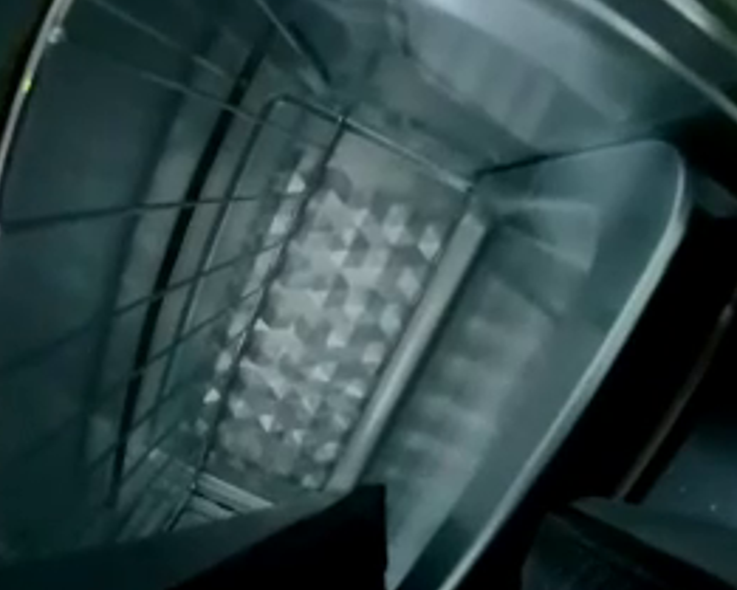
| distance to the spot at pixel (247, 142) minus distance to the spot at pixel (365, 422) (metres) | -0.050 |
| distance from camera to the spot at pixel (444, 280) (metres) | 0.279 |
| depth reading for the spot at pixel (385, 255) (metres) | 0.284 |
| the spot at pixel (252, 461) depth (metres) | 0.334 |
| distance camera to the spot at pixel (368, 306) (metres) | 0.293 |
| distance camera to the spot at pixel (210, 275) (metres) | 0.295 |
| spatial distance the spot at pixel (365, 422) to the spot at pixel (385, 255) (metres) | 0.126 |
